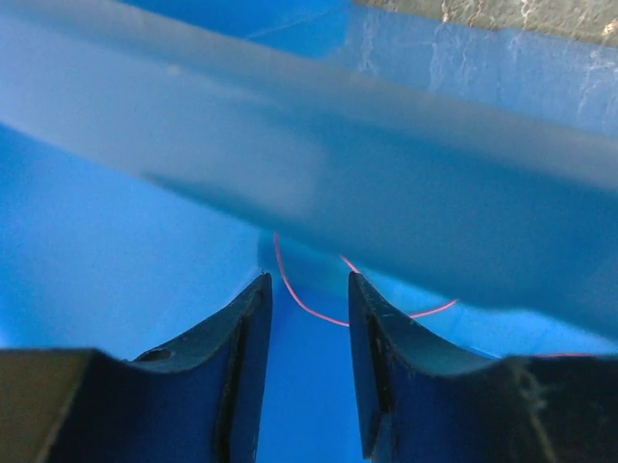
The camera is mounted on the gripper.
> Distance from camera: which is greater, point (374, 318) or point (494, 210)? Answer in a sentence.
Point (494, 210) is further.
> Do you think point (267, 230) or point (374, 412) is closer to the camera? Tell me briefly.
Looks like point (374, 412).
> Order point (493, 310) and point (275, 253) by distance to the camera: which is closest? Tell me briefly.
Point (493, 310), I think.
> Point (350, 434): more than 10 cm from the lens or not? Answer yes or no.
yes
